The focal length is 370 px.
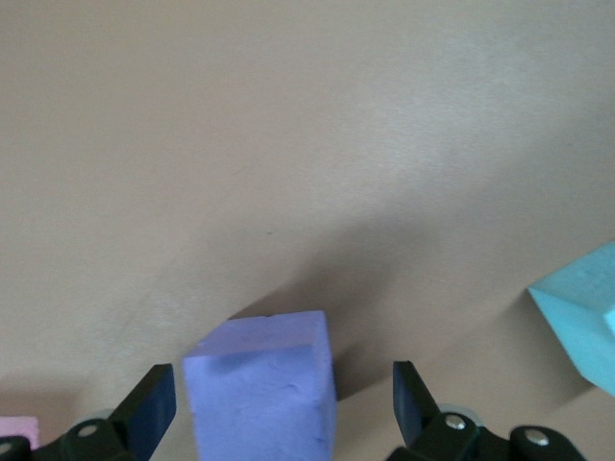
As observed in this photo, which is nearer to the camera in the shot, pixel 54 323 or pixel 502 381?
pixel 502 381

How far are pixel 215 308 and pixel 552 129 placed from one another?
0.707ft

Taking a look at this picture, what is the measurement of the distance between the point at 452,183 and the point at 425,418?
0.438 feet

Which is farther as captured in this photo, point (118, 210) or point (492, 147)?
point (118, 210)

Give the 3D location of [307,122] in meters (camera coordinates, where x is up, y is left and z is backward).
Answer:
(0.063, 0.001, -0.213)

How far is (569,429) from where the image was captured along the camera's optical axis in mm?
207

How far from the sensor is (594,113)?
197 millimetres

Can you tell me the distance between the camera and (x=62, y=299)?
235mm

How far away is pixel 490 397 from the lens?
0.690 feet

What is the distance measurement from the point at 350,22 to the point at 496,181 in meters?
0.121

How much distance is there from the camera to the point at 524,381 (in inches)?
8.19

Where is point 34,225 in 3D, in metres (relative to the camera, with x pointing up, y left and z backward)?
(0.004, 0.175, -0.234)

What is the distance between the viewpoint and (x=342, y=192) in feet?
0.699

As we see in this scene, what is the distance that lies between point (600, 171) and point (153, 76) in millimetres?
258

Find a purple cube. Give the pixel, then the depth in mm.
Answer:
(261, 400), 161 mm

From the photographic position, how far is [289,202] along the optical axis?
0.710 ft

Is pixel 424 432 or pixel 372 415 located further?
pixel 372 415

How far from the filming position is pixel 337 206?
0.214m
